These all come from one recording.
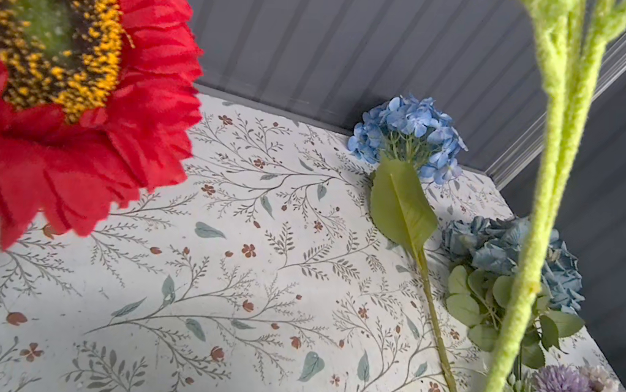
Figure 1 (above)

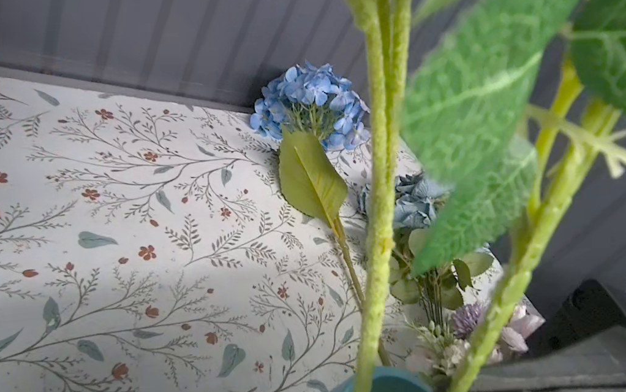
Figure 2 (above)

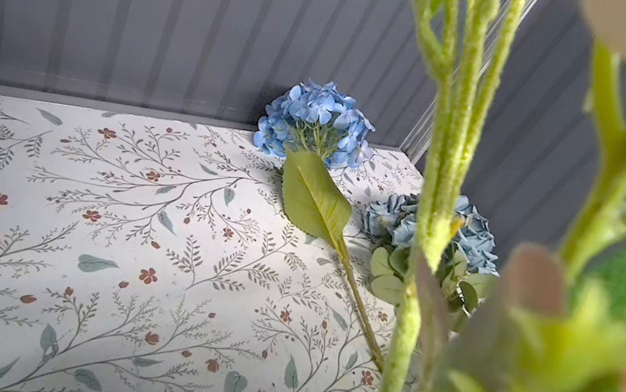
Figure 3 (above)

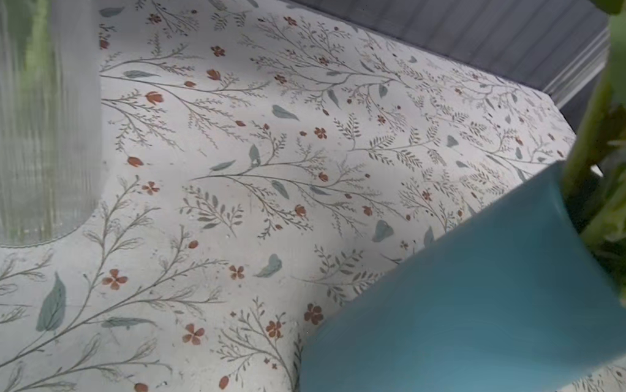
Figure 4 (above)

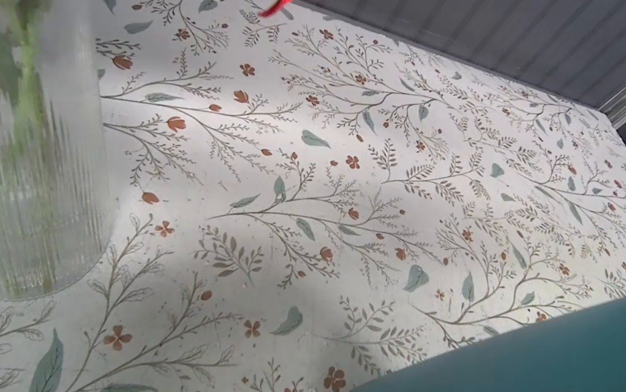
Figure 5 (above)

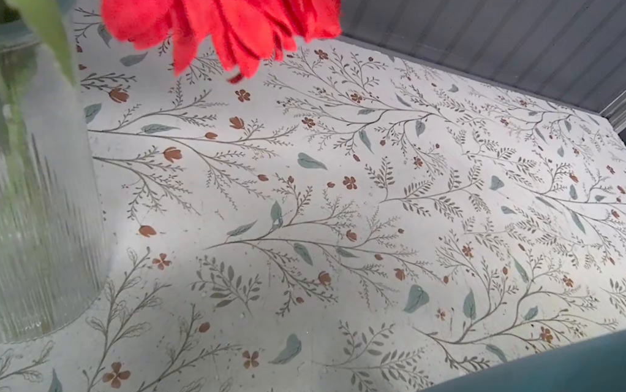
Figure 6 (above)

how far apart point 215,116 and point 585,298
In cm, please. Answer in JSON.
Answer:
{"result_cm": 45.0}
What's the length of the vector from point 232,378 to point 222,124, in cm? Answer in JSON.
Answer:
{"result_cm": 21.9}
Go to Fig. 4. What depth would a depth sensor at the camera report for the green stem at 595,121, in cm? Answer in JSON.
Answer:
{"result_cm": 15.0}
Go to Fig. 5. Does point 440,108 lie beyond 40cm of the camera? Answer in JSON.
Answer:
{"result": true}
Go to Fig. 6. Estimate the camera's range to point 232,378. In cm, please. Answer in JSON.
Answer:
{"result_cm": 28.4}
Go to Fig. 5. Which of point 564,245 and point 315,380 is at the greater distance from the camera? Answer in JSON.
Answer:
{"result": "point 564,245"}
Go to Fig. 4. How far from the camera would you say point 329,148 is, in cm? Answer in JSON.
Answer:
{"result_cm": 45.2}
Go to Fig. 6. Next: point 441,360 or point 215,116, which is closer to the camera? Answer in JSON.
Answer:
{"result": "point 441,360"}
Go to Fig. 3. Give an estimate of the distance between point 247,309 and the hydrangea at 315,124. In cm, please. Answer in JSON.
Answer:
{"result_cm": 27.0}
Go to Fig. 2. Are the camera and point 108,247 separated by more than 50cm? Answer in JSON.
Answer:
{"result": false}
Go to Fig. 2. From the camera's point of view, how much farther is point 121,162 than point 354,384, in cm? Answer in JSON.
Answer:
{"result_cm": 31.9}
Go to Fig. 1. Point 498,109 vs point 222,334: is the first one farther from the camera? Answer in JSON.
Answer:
{"result": true}
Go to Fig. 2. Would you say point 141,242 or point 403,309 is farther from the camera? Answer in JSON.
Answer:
{"result": "point 403,309"}
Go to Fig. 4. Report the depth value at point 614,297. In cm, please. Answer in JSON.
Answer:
{"result_cm": 13.5}
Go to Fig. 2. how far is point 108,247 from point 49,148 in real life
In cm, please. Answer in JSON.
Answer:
{"result_cm": 12.6}
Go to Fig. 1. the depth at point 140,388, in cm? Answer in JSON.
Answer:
{"result_cm": 31.3}
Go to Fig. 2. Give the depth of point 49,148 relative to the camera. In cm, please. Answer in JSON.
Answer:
{"result_cm": 43.5}
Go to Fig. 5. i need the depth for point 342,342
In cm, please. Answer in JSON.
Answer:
{"result_cm": 31.4}
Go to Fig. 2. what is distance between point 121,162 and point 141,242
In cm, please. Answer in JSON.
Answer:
{"result_cm": 10.6}
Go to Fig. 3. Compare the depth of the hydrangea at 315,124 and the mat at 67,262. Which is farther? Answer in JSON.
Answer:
{"result": "hydrangea"}
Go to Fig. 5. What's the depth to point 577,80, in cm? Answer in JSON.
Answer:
{"result_cm": 74.7}
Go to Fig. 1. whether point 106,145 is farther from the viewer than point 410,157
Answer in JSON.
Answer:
{"result": false}
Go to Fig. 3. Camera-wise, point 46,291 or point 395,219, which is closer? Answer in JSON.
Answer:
{"result": "point 46,291"}
